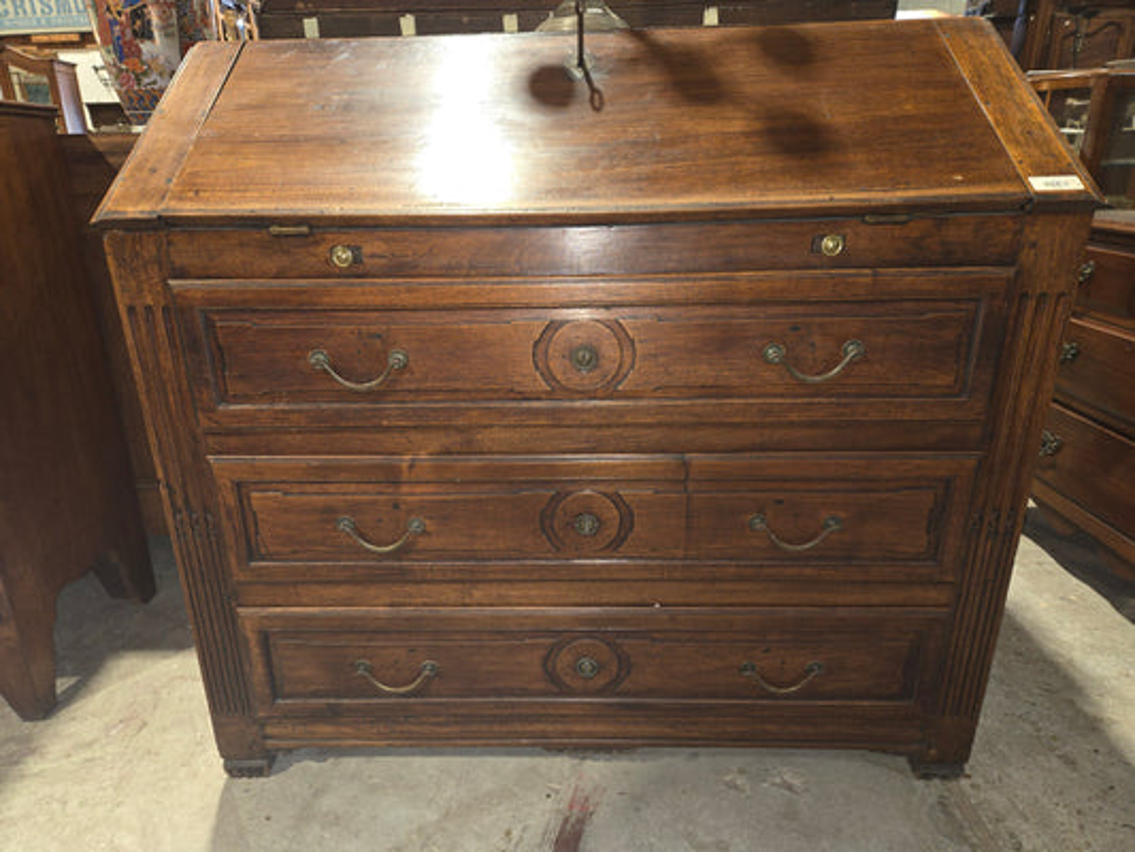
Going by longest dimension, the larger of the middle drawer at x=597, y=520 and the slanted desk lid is the slanted desk lid.
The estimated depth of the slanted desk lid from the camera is 103.4 centimeters.
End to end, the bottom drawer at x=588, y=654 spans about 99.0 centimeters.
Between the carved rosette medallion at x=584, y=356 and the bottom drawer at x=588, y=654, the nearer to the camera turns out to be the carved rosette medallion.
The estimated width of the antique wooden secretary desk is 118.0 centimeters.
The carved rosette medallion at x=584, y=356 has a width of 12.6 centimeters.
